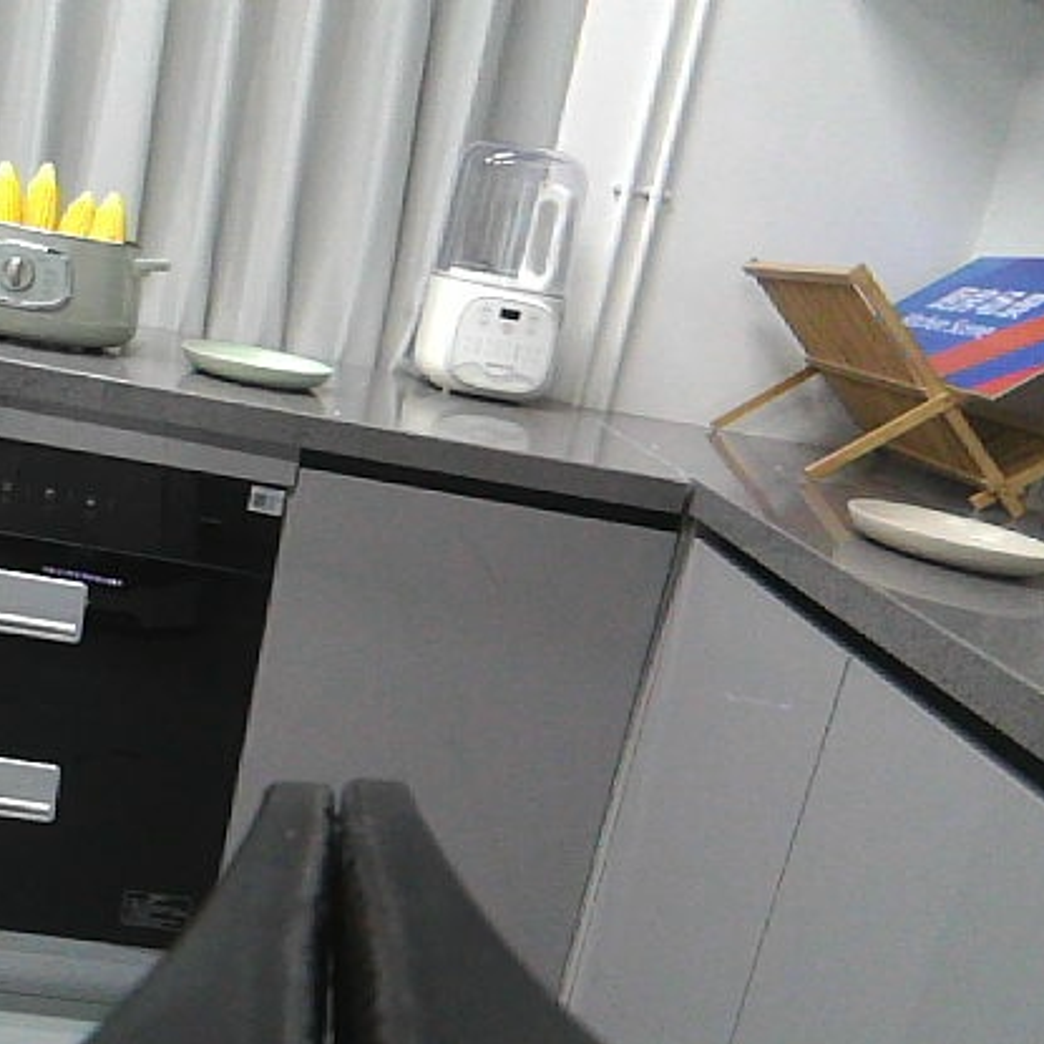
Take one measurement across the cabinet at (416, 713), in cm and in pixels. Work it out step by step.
Real size ≈ 46.2 cm
Edges: (256, 677), (619, 760)
Size in pixels = √((619 - 256)² + (760 - 677)²) = 372 px
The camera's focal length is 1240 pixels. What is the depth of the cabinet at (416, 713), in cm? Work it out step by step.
Distance from the camera = focal length × real size / size in pixels = 1240 × 46.2 / 372 = 154.0 cm
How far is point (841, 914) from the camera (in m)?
1.008
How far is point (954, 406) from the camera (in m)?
1.586
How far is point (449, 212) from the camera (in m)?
1.953
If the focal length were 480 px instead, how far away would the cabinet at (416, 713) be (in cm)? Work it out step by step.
Distance from the camera = focal length × real size / size in pixels = 480 × 46.2 / 372 = 59.6 cm
